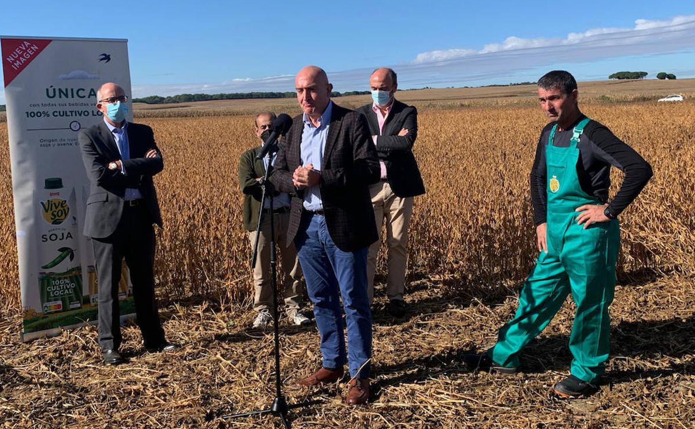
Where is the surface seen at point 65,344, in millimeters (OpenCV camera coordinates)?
(-2328, 1074, 4892)

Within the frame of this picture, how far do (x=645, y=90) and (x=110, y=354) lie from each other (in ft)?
271

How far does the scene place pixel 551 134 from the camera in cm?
357

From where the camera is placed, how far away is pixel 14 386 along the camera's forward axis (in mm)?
4137

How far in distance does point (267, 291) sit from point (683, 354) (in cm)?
326

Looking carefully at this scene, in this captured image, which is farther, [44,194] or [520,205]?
[520,205]

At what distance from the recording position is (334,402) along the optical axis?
12.1 feet

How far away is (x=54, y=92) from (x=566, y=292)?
4266 millimetres

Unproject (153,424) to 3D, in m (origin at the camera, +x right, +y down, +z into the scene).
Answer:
(-1.15, 1.24, 3.50)

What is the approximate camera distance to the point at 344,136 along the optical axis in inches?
138

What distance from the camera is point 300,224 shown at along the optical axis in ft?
11.9

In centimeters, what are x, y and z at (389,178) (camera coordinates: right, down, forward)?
(35, -30, 498)

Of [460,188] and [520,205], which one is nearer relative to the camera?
[520,205]

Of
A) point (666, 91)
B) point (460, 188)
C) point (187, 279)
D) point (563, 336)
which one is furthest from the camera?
point (666, 91)

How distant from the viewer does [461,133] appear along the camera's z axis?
2155cm

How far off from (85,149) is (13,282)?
7.52 feet

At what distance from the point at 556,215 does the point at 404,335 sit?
1820mm

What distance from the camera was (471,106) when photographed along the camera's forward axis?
5834cm

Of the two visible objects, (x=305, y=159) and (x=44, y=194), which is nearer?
(x=305, y=159)

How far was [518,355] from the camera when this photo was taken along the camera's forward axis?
4006 millimetres

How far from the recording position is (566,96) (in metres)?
3.34

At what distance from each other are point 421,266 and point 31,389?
13.6ft

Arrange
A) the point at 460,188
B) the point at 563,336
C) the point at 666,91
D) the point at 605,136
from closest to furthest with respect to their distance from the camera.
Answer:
the point at 605,136
the point at 563,336
the point at 460,188
the point at 666,91
